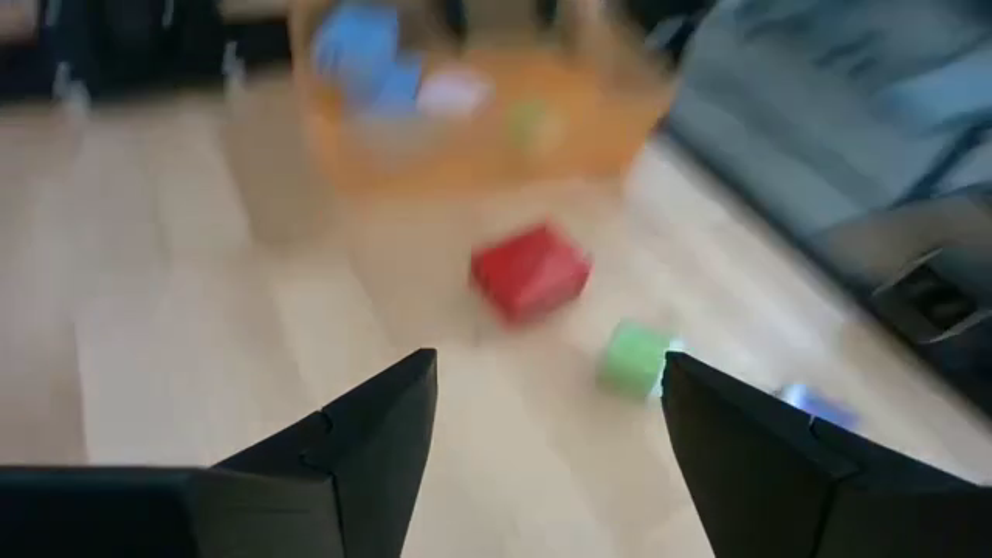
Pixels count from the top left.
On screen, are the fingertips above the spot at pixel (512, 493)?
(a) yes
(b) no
(a)
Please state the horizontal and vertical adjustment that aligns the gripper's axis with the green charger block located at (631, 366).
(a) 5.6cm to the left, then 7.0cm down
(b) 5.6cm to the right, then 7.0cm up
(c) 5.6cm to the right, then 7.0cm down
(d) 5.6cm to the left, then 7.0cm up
(c)
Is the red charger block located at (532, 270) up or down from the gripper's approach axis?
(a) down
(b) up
(a)
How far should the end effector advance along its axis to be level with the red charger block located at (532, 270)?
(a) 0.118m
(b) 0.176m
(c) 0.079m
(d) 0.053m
(b)
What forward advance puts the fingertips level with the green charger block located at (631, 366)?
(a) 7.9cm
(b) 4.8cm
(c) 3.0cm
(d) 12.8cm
(d)
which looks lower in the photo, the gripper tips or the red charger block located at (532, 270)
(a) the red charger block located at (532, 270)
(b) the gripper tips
(b)
